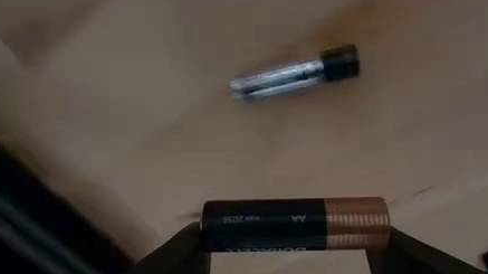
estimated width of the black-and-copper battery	13 mm
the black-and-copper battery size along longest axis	48 mm
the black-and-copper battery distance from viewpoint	90 mm
